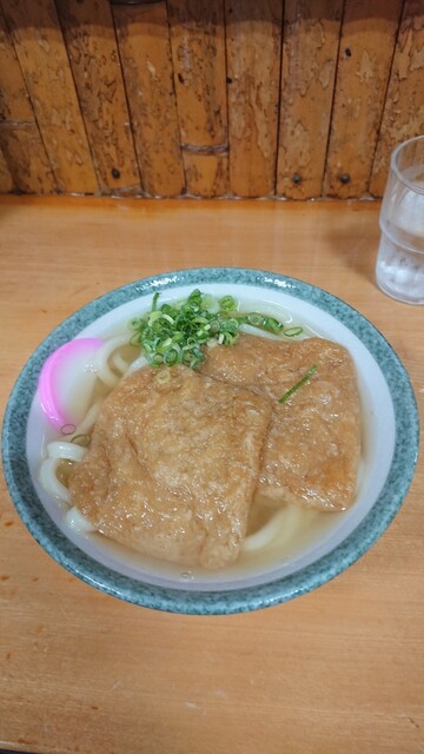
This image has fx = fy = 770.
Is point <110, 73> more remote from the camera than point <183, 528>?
Yes.
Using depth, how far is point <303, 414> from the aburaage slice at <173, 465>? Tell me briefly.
The distance from point <303, 414> to the aburaage slice at <173, 465> is 3.0 inches.
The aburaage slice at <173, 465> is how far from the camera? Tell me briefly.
Seen from the camera, the aburaage slice at <173, 465> lies at a depth of 14.7 inches.
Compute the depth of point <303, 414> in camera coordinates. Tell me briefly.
From the viewpoint of this photo, point <303, 414> is 15.8 inches away.
